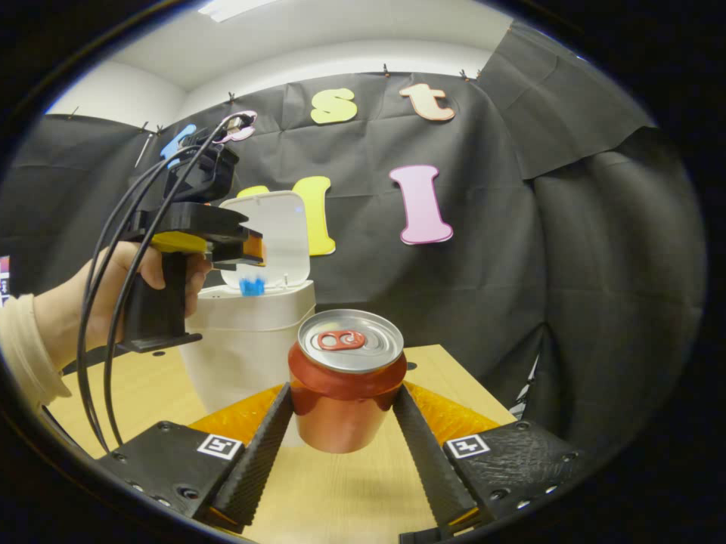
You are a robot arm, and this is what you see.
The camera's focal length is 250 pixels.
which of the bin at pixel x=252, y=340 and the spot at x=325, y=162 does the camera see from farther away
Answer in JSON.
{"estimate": "spot at x=325, y=162"}
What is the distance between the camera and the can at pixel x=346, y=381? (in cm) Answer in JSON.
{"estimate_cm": 9.5}
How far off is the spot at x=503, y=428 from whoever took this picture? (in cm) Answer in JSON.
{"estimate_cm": 6.2}
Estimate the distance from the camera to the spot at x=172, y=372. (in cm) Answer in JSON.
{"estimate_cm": 48.4}
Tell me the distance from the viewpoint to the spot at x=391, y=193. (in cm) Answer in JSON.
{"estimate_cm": 74.7}
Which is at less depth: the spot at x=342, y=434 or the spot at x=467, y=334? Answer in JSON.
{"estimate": "spot at x=342, y=434"}
